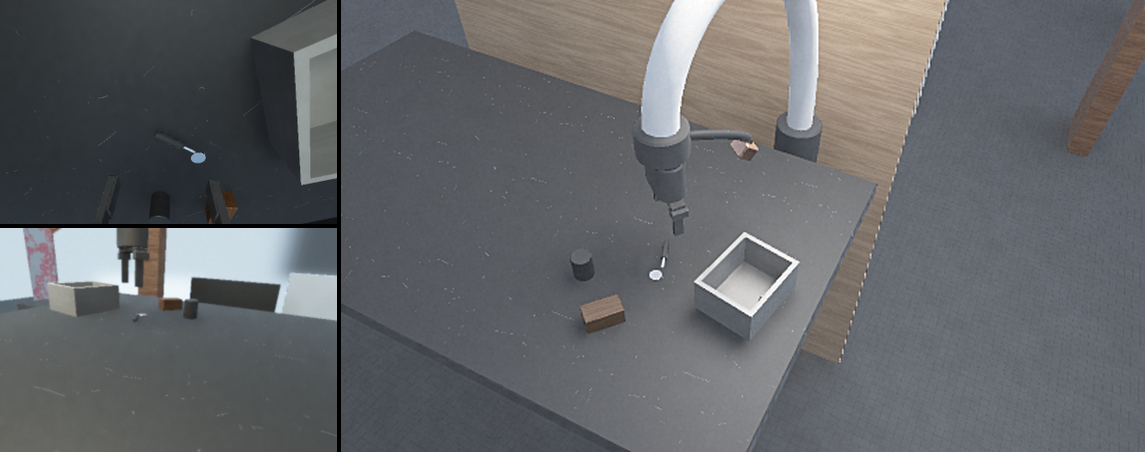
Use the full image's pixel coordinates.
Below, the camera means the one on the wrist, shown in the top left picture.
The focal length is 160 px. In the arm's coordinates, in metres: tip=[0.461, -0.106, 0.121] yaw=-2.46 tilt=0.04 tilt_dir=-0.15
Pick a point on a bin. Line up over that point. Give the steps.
Bin: pixel (335, 84)
Spot straight below the gripper: (165, 130)
Error right in the image ≈ 0.149 m
Error up in the image ≈ 0.061 m
Image right, in the arm's axes = (cos(yaw), sin(yaw)) = (cos(-2.46), sin(-2.46)) = (-0.777, -0.630)
Image up, in the arm's axes = (-sin(yaw), cos(yaw)) = (0.630, -0.777)
Move = error right × image right + error up × image up = 0.149 × (-0.777, -0.630) + 0.061 × (0.630, -0.777) = (-0.077, -0.141) m
New position = tip + move = (0.461, -0.106) + (-0.077, -0.141) = (0.384, -0.247) m
Length of the move = √((-0.077)² + (-0.141)²) = 0.161 m
Already lined up (within 0.02 m)? 0.161 ≥ 0.02, so no
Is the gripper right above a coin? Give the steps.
Coin: pixel (197, 157)
Spot straight below the gripper: (165, 130)
Error right in the image ≈ 0.043 m
Error up in the image ≈ -0.040 m
Image right, in the arm's axes = (cos(yaw), sin(yaw)) = (cos(-2.46), sin(-2.46)) = (-0.777, -0.630)
Image up, in the arm's axes = (-sin(yaw), cos(yaw)) = (0.630, -0.777)
Move = error right × image right + error up × image up = 0.043 × (-0.777, -0.630) + (-0.040) × (0.630, -0.777) = (-0.059, 0.004) m
New position = tip + move = (0.461, -0.106) + (-0.059, 0.004) = (0.402, -0.102) m
Length of the move = √((-0.059)² + 0.004²) = 0.059 m
Lined up (within 0.02 m)? 0.059 ≥ 0.02, so no
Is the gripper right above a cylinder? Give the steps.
Cylinder: pixel (160, 208)
Spot straight below the gripper: (165, 130)
Error right in the image ≈ -0.004 m
Error up in the image ≈ -0.122 m
Image right, in the arm's axes = (cos(yaw), sin(yaw)) = (cos(-2.46), sin(-2.46)) = (-0.777, -0.630)
Image up, in the arm's axes = (-sin(yaw), cos(yaw)) = (0.630, -0.777)
Move = error right × image right + error up × image up = -0.004 × (-0.777, -0.630) + (-0.122) × (0.630, -0.777) = (-0.074, 0.097) m
New position = tip + move = (0.461, -0.106) + (-0.074, 0.097) = (0.387, -0.009) m
Length of the move = √((-0.074)² + 0.097²) = 0.122 m
Lined up (within 0.02 m)? 0.122 ≥ 0.02, so no
